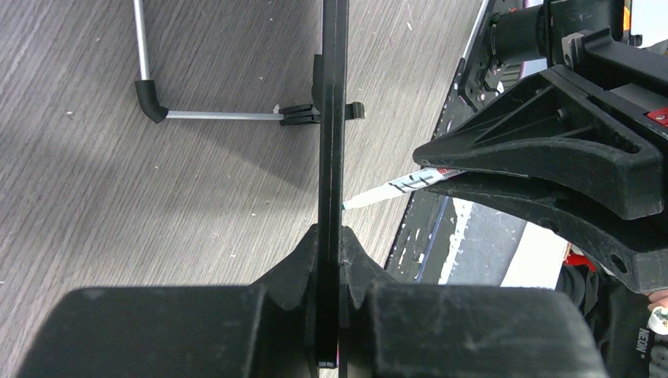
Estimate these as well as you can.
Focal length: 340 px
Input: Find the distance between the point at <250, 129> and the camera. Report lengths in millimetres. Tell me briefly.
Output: Approximately 257 mm.
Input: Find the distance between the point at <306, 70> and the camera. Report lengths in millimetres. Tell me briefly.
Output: Approximately 281 mm.
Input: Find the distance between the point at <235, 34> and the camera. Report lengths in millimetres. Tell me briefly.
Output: Approximately 240 mm.
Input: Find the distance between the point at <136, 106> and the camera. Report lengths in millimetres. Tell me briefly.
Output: Approximately 208 mm.
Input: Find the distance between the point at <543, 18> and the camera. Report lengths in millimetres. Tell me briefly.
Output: Approximately 387 mm.
